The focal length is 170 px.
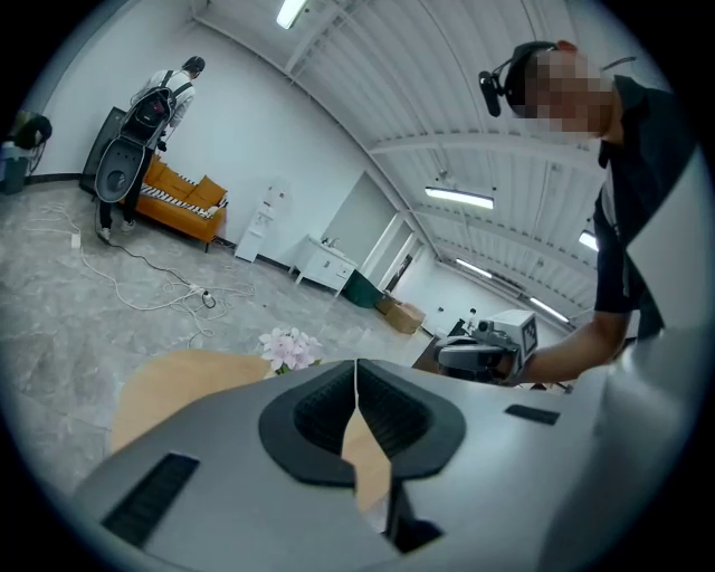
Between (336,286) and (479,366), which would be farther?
(336,286)

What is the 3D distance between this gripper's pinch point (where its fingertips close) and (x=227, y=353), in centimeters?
49.8

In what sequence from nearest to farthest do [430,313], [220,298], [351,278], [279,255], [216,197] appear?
[220,298]
[216,197]
[279,255]
[351,278]
[430,313]

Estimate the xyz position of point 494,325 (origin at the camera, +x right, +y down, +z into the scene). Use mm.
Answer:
(237, 76, 235)

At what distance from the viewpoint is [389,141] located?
233.2 centimetres

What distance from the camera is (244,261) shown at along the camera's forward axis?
218.1cm

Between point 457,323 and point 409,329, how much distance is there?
2974 mm

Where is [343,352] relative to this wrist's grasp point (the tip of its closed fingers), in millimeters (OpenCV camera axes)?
(-132, 697, 1575)

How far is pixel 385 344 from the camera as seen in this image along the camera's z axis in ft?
8.53

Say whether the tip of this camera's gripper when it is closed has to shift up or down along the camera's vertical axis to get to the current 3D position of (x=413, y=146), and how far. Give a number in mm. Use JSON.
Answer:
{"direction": "up", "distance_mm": 1990}

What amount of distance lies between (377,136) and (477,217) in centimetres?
246.1

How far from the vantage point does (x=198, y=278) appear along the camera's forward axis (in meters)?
1.20

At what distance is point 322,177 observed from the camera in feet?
8.64

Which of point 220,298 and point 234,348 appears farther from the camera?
point 220,298

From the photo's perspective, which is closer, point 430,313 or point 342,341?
point 342,341

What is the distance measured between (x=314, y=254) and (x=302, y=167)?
4.806ft

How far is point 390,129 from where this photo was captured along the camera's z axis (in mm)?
2066

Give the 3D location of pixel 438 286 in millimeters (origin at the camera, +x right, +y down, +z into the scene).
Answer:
(2518, 164, 4796)

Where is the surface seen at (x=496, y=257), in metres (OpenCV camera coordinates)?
(3.637, -0.610, 3.576)

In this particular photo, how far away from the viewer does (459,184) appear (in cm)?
237.1

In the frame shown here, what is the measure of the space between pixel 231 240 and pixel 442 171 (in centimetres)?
329.1

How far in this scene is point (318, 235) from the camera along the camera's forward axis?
3116 mm

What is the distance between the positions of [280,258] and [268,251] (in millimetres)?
256

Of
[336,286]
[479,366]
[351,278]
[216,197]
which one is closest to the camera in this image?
[479,366]

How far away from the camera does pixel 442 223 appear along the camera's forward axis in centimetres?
394.4

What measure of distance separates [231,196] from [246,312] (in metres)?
1.87

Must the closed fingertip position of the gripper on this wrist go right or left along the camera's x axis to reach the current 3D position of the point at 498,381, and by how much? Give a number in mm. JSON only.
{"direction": "right", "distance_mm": 215}
